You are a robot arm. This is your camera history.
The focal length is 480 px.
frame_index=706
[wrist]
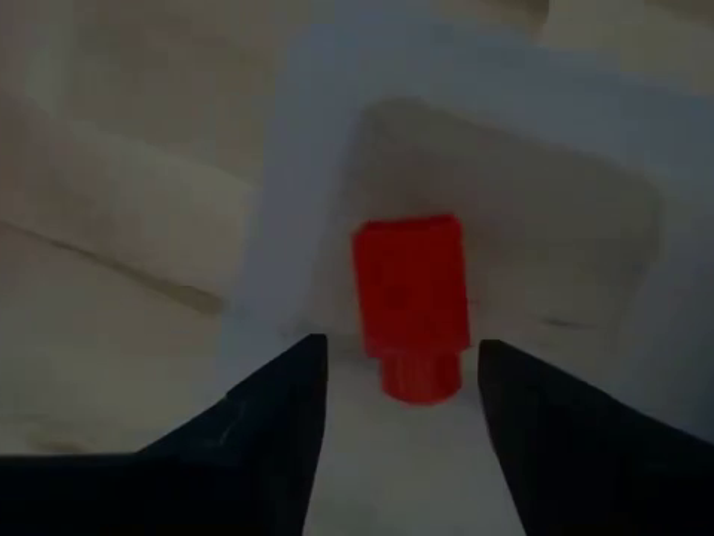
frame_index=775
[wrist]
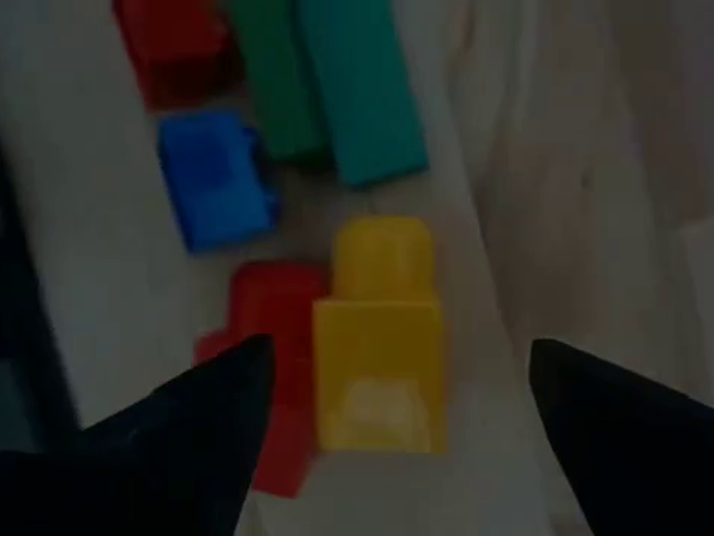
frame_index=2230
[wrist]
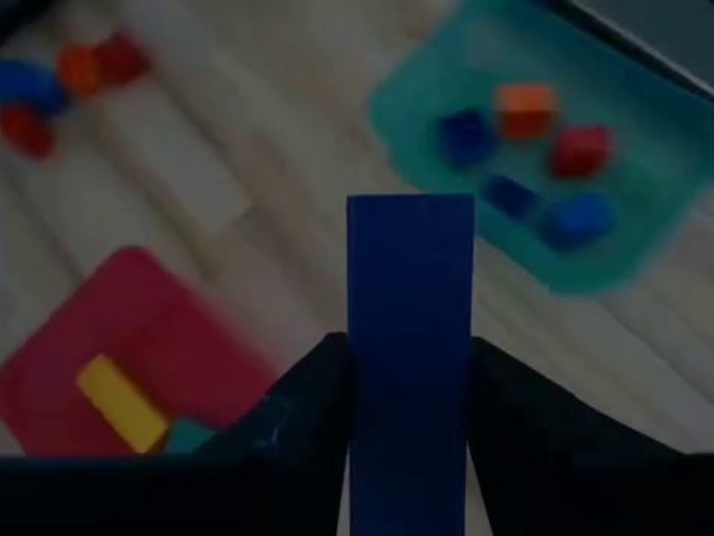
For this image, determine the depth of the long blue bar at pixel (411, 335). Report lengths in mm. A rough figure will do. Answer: 96
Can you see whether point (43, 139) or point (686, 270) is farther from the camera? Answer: point (43, 139)
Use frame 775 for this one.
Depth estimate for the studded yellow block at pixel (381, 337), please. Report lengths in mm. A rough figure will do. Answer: 112
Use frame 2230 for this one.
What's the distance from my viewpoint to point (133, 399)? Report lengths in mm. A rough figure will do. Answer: 321
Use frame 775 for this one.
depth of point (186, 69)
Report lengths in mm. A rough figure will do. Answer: 125
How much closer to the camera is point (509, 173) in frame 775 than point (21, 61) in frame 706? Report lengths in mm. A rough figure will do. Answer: 43
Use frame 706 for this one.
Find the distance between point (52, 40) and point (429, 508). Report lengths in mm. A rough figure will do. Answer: 228
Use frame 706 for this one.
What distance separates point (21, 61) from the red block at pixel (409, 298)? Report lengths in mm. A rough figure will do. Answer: 166
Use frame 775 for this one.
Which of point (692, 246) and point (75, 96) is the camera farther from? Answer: point (75, 96)
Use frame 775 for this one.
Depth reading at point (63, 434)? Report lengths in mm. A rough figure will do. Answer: 171
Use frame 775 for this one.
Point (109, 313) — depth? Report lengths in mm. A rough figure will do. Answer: 163
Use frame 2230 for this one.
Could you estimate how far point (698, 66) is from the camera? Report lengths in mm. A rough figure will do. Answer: 338
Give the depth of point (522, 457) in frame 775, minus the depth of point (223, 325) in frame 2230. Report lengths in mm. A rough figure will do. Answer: -201
